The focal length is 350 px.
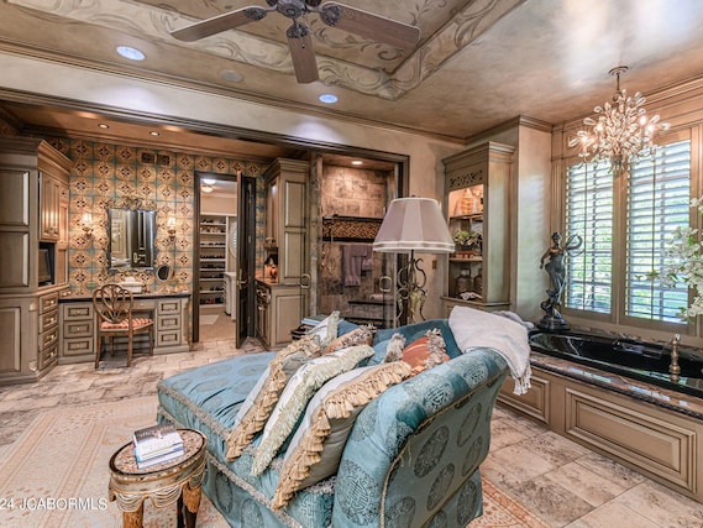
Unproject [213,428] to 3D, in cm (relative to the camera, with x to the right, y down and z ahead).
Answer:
(-70, 83, 180)

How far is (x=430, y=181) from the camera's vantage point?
435 cm

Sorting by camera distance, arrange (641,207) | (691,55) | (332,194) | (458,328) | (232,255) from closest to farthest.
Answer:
(458,328) < (691,55) < (641,207) < (332,194) < (232,255)

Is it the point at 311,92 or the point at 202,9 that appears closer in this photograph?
the point at 202,9

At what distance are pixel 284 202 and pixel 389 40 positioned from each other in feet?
10.4

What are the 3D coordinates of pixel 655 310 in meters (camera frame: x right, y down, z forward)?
(2.76, 0.43, 3.05)

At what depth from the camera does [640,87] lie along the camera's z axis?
121 inches

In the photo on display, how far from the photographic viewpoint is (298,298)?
5.05m

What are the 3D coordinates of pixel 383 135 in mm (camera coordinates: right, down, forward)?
(386, -1510, 4090)

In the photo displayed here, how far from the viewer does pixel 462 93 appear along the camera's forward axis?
325cm

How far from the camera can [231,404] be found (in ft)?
6.29

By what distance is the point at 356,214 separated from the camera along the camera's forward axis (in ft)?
18.5

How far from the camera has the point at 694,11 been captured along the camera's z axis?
6.76 ft

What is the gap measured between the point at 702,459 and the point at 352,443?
2114 mm

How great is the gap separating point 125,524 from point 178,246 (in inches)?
178

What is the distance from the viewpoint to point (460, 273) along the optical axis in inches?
173

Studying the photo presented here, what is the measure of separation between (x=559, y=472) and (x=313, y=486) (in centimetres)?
178

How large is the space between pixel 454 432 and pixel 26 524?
211 centimetres

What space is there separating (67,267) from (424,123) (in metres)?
4.99

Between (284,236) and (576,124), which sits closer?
(576,124)

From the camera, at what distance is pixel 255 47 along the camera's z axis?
2865 millimetres

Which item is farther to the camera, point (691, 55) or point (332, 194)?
point (332, 194)

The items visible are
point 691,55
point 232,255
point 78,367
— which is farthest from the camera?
point 232,255
